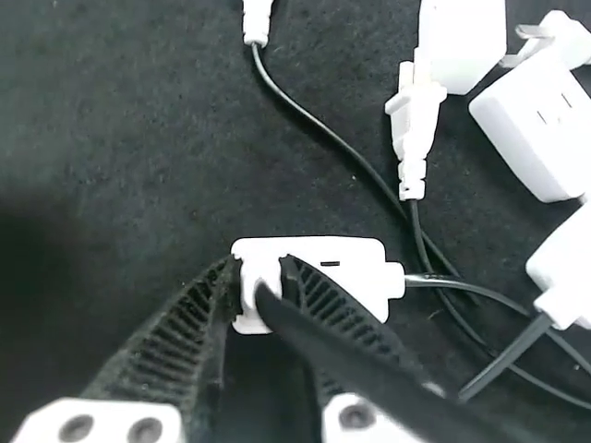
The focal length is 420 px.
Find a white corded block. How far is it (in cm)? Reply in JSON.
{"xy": [463, 32], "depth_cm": 14.4}
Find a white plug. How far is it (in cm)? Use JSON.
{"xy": [557, 267], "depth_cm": 13.6}
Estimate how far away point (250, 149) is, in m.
0.156
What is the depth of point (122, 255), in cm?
14.5
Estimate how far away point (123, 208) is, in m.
0.148
